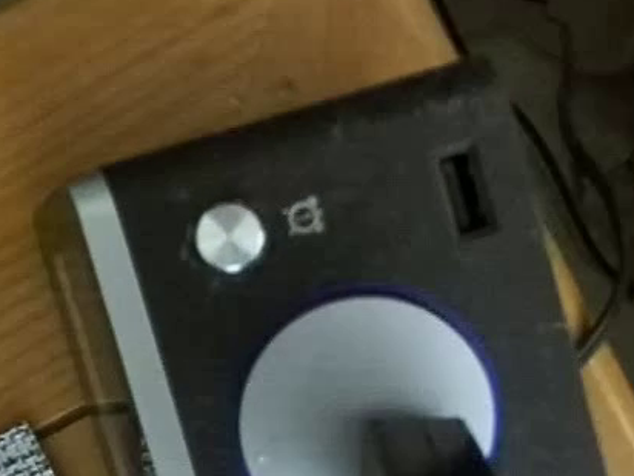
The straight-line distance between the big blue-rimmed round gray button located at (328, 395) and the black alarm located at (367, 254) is 22 millimetres.
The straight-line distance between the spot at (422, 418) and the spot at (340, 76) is 97 millimetres.
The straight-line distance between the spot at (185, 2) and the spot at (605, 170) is 672 millimetres.
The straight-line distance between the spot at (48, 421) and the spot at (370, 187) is 101 millimetres.
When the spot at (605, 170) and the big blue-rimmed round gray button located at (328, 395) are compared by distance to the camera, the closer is the big blue-rimmed round gray button located at (328, 395).
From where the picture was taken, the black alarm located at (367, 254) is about 172 millimetres away.
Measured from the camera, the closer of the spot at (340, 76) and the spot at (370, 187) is the spot at (370, 187).
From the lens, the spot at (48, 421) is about 233 millimetres away.
